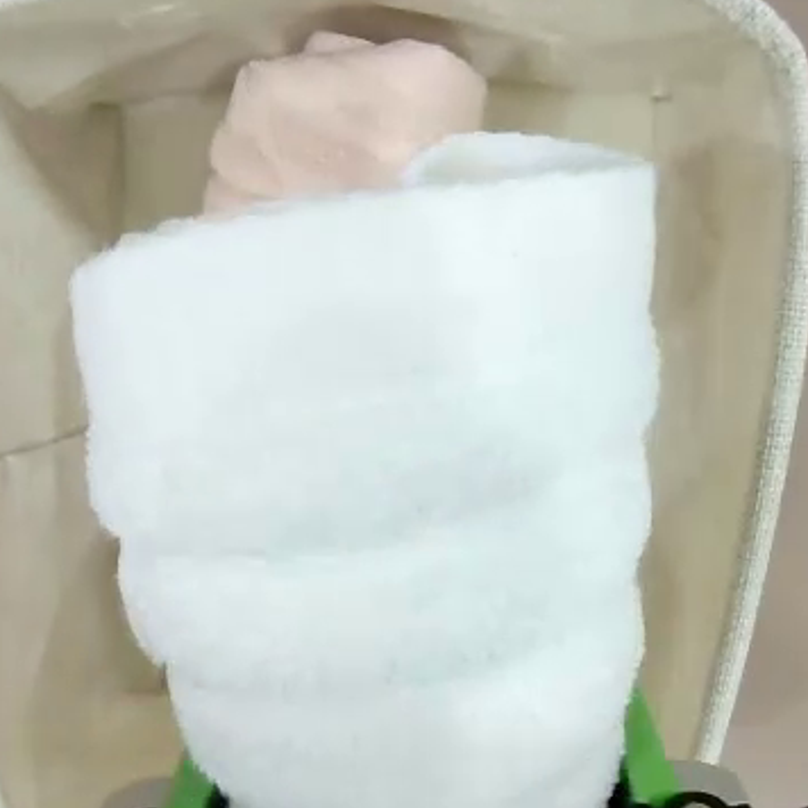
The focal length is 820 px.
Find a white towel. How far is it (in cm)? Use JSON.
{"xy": [391, 607], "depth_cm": 8.8}
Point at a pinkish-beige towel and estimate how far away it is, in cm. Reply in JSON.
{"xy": [332, 121], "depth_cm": 20.7}
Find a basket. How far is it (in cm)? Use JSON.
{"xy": [756, 380], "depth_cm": 16.8}
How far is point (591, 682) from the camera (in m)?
0.099
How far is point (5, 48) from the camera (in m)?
0.171
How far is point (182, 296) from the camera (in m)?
0.078
